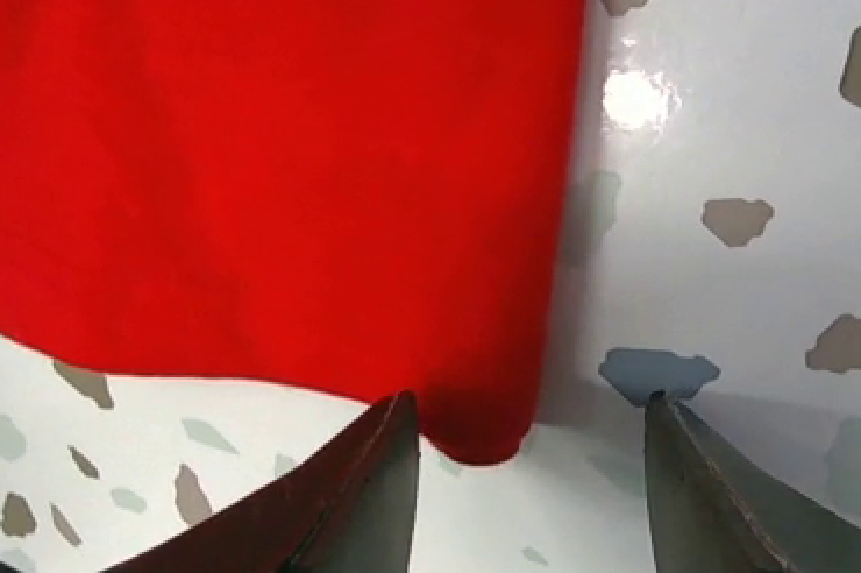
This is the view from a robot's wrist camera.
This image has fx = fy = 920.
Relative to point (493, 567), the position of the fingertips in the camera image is higher.
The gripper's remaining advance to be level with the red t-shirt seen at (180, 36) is 5.3 cm.
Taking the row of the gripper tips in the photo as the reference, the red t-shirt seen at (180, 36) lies above it.
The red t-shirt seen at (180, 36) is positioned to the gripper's left.
